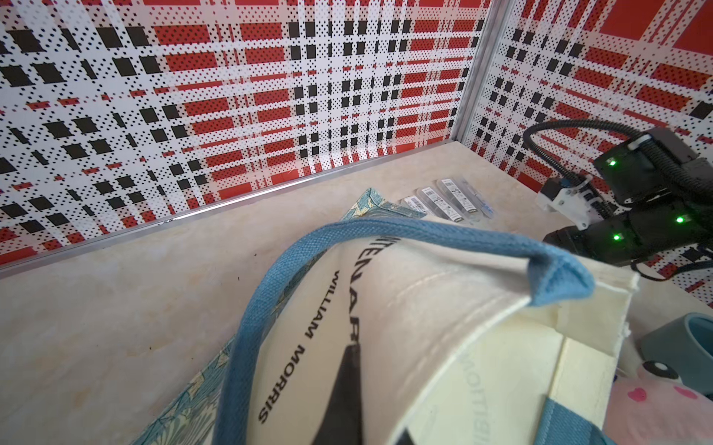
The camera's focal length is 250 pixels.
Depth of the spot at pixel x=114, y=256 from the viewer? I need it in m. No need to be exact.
0.43 m

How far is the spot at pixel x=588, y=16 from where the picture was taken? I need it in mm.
500 mm

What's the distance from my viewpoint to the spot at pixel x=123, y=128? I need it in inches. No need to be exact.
16 in

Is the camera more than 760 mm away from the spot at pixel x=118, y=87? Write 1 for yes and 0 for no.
0

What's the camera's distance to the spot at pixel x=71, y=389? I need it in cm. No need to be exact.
30 cm

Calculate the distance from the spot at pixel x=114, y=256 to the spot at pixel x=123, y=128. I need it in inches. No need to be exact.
8 in

